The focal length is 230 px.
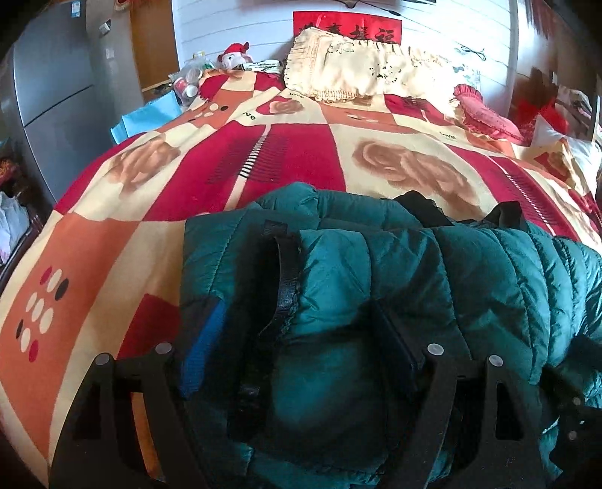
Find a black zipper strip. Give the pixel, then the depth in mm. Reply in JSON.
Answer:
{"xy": [288, 278], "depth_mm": 97}

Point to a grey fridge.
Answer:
(49,97)

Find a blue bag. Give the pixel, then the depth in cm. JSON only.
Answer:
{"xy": [147, 116], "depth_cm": 61.5}

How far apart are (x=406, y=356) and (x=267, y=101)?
69.3cm

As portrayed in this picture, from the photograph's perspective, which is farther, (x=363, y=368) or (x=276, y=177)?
(x=276, y=177)

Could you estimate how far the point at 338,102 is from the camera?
0.708 metres

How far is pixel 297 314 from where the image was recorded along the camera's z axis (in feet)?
0.318

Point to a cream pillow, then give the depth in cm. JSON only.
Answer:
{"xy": [361, 71], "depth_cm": 67.2}

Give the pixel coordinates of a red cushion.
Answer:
[485, 116]

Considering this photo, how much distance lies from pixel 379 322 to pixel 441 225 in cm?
13.3

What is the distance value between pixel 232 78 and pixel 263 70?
0.130 m

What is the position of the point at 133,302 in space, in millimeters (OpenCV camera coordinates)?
(-149, 52, 168)

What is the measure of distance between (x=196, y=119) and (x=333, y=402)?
2.182ft

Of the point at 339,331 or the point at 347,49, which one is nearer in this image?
the point at 339,331

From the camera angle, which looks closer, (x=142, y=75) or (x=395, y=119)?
(x=395, y=119)

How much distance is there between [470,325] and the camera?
90 millimetres

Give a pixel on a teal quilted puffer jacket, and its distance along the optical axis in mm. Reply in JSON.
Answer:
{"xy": [376, 286], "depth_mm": 107}

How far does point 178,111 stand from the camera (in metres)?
0.677

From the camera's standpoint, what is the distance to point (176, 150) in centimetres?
38.3

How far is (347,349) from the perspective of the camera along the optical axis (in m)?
0.094

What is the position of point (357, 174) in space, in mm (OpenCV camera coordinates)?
(79, -95, 291)

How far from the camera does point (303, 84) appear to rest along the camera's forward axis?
0.678 meters

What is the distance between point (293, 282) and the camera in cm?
9.7
